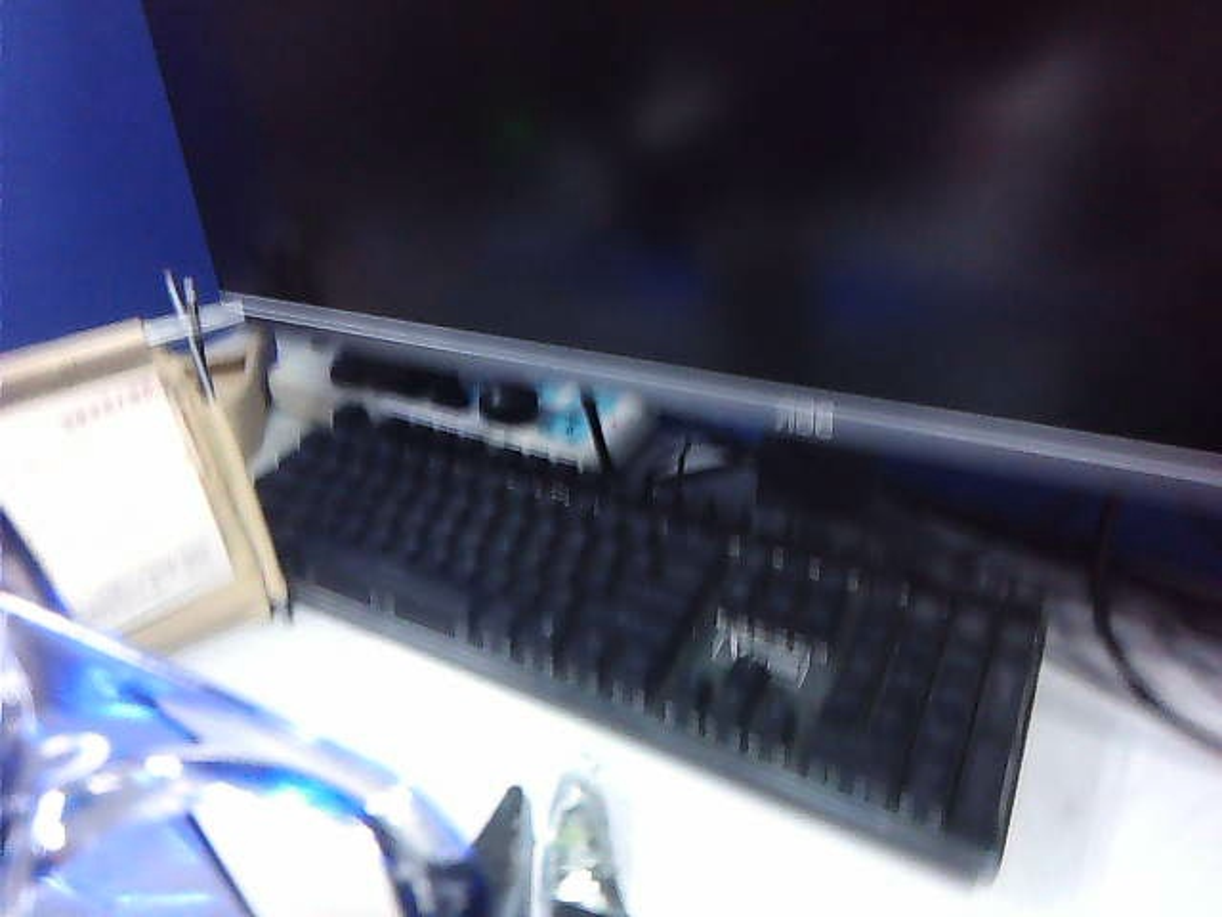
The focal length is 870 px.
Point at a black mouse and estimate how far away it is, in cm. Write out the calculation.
Position in the image: (506, 402)
Edge pixels: (480, 403), (537, 403)
Apparent size = 537 - 480 = 57 px
Real size ≈ 3.7 cm
Distance from the camera = focal length · real size / apparent size = 870 · 3.7 / 57 = 56.5 cm
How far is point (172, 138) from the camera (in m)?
0.416
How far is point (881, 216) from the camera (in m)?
0.318
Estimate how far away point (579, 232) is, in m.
0.365
